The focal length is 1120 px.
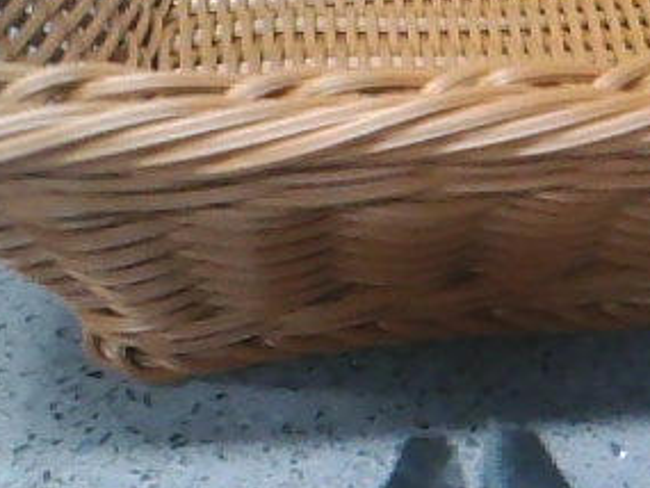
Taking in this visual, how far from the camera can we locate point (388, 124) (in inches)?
5.73

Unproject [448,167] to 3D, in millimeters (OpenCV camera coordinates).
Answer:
(16, -10, 150)

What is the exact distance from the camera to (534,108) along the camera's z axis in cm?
14.6

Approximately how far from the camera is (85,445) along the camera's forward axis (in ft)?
0.621

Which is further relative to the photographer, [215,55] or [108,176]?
[215,55]

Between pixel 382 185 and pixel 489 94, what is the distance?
1.9 centimetres

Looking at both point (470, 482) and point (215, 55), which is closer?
point (470, 482)

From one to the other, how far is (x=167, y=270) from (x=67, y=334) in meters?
0.047

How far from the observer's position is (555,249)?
17.5 cm

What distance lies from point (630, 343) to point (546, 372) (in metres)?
0.018

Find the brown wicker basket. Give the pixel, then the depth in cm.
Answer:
(491, 137), 14.6 cm

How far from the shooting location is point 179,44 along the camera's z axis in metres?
0.288

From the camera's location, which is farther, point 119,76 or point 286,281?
point 286,281

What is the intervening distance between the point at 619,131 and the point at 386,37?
5.91 inches

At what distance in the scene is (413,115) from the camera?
0.146m

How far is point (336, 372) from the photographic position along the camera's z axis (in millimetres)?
200

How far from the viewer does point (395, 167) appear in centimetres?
15.0

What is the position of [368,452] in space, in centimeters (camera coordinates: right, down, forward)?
(0.7, 3.4, 18.4)
